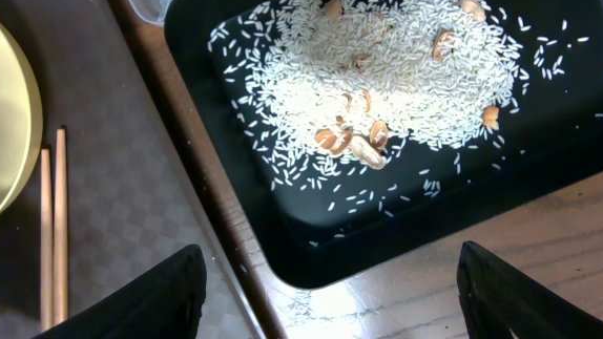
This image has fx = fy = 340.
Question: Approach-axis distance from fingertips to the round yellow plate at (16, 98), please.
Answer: 148 mm

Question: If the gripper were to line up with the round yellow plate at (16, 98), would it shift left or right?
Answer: Left

